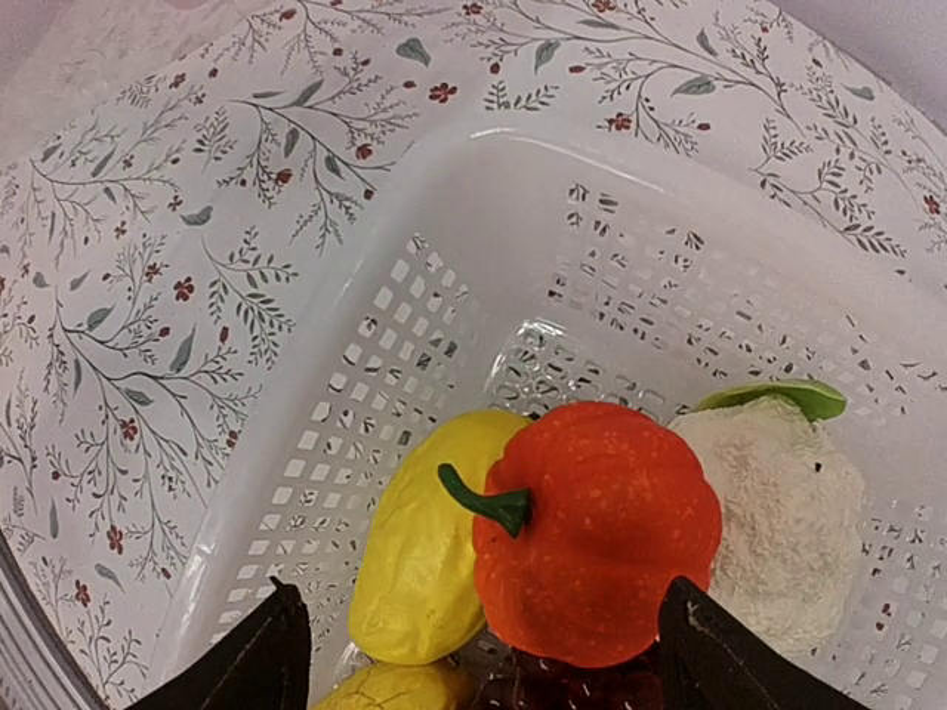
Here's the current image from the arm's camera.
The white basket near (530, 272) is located 5.7 inches from the end effector's fingertips.
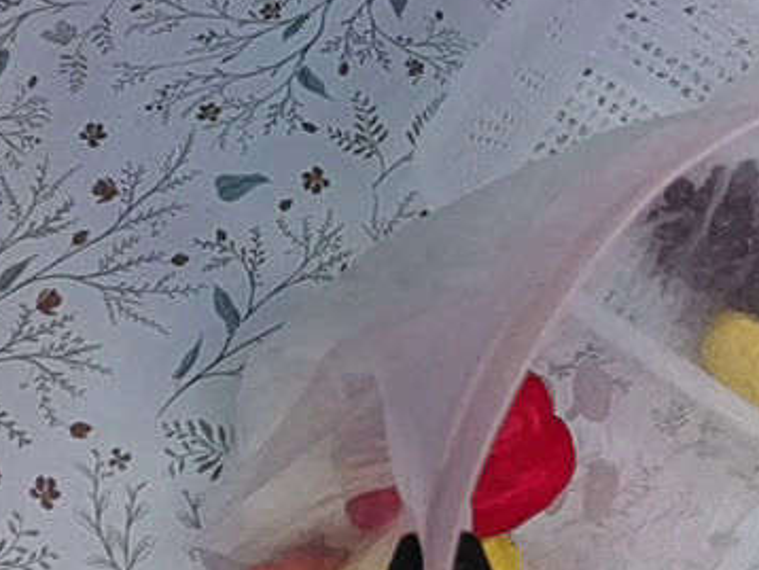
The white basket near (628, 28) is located 17.3 inches from the end effector's fingertips.
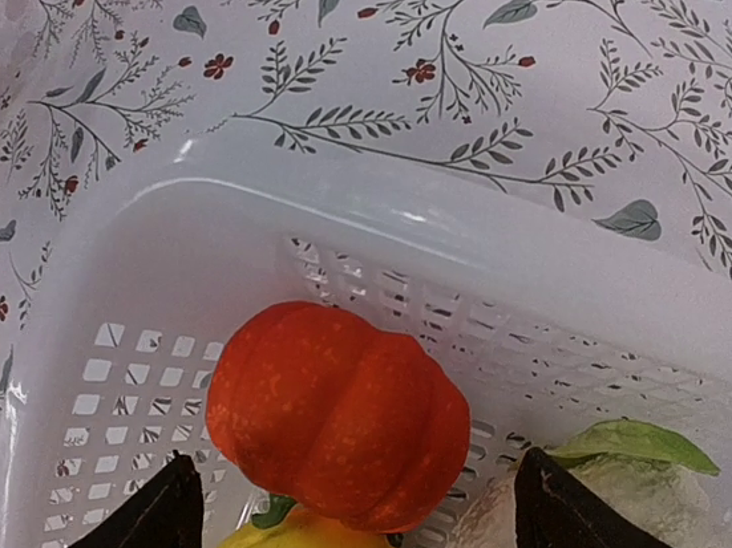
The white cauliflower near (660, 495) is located 3.4 inches from the end effector's fingertips.
